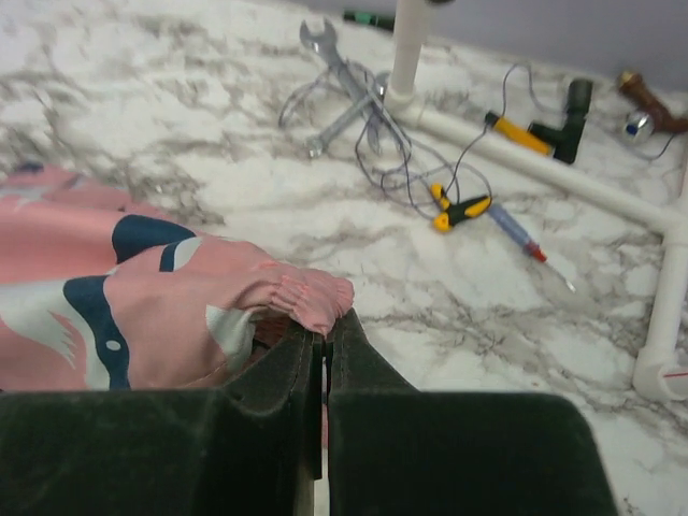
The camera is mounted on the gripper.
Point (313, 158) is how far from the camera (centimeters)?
50.5 cm
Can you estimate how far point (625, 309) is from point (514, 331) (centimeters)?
13.3 cm
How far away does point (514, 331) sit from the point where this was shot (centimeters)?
45.3 cm
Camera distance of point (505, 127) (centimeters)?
51.5 cm
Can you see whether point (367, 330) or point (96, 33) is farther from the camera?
point (96, 33)
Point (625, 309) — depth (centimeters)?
46.7 cm
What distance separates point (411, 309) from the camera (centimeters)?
45.5 cm
